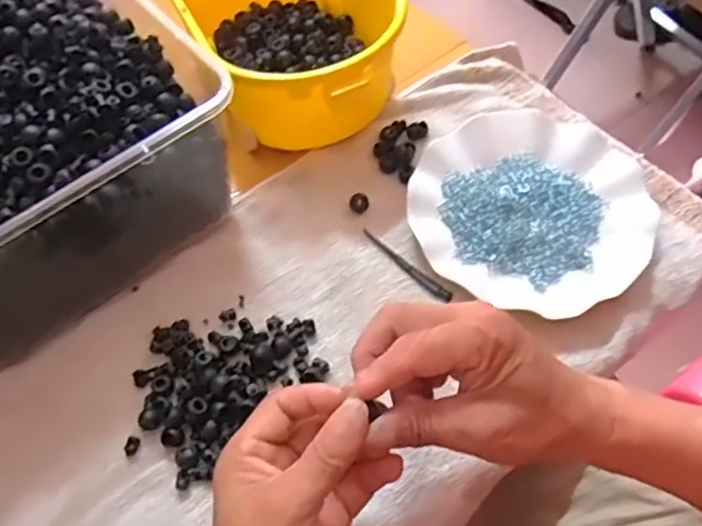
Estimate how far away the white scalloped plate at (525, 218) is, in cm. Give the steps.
Endpoints: (407, 213), (659, 213)
Actual size ≈ 19.8 cm
Size in pixels = 659 - 407 = 252 px
Focal length ≈ 650 px
Distance = focal length * actual size / size in pixels = 650 * 19.8 / 252 = 51.1 cm
